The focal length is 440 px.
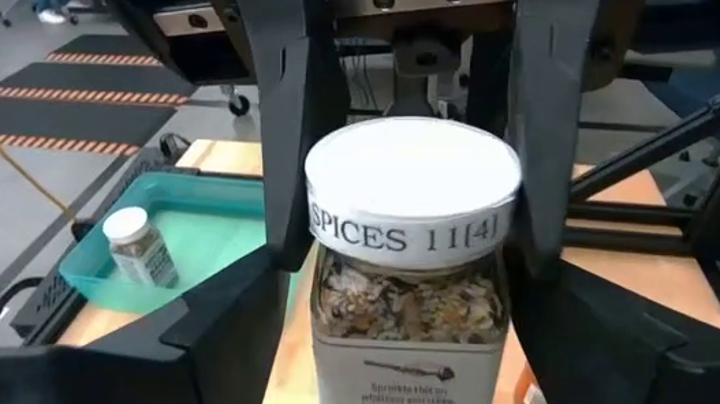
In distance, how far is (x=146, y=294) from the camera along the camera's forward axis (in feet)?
1.57

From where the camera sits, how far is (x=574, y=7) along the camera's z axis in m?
0.09

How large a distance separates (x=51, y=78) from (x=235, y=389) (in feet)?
12.18

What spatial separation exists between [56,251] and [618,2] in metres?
2.11

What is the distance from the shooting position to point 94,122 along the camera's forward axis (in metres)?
2.53

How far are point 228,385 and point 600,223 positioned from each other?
2.002 ft

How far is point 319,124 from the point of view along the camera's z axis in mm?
103

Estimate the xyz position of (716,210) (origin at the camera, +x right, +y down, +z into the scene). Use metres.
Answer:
(0.405, 0.010, 0.504)

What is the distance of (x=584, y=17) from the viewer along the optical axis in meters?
0.09

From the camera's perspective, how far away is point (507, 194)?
0.08 m

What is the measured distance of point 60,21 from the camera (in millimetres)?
3895

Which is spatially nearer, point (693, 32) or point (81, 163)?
point (693, 32)

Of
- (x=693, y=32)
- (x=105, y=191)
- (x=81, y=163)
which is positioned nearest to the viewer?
(x=693, y=32)

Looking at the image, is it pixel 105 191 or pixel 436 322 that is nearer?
pixel 436 322

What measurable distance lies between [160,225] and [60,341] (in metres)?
0.19

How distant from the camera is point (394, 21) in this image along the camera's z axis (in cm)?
13.6

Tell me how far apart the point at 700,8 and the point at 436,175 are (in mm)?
115

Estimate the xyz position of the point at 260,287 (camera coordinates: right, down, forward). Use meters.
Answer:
(-0.019, 0.016, 0.084)

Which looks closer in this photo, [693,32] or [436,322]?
[436,322]

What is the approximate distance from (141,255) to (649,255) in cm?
60.0

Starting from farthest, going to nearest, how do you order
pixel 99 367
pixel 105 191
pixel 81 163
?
pixel 81 163, pixel 105 191, pixel 99 367

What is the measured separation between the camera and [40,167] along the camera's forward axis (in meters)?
2.21

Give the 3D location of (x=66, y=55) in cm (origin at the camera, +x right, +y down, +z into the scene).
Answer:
(-225.0, -112.5, 329.5)
